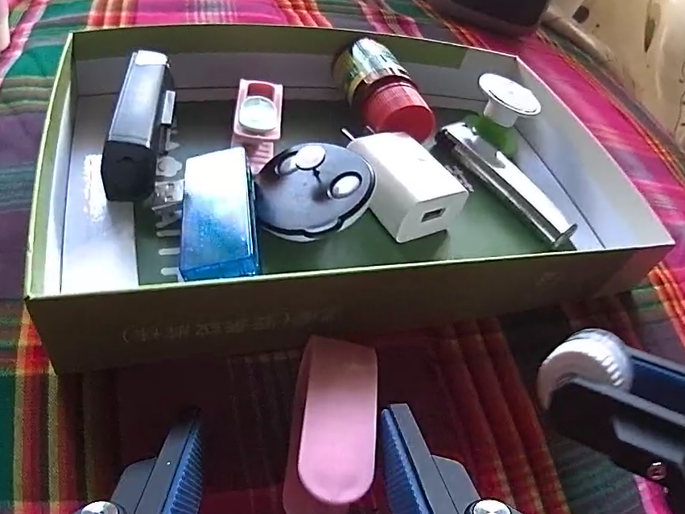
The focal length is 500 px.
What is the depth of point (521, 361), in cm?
16.0
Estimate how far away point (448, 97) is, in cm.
25.4
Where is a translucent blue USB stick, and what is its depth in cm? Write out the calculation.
Location: (217, 227)
Edges: (182, 216), (254, 210)
Apparent size = √((254 - 182)² + (216 - 210)²) = 72 px
Physical size ≈ 2.2 cm
Depth = focal length × physical size / apparent size = 500 × 2.2 / 72 = 15.3 cm
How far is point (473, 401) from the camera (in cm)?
14.7
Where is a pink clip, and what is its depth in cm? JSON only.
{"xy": [333, 416], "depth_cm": 11.8}
